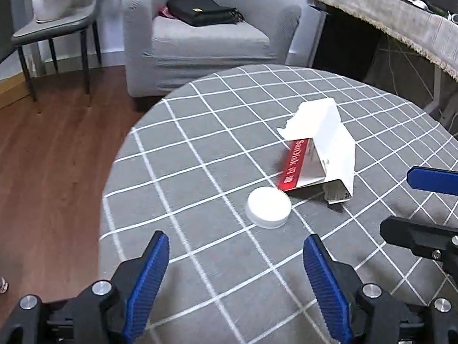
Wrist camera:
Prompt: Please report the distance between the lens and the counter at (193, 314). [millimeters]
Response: Around 126 millimeters.

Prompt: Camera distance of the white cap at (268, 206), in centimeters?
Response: The depth is 17.5 centimeters.

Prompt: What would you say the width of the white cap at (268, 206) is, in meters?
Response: Somewhere near 0.031 meters.

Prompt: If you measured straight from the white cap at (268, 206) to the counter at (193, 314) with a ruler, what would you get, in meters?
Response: Straight line: 0.085 meters.

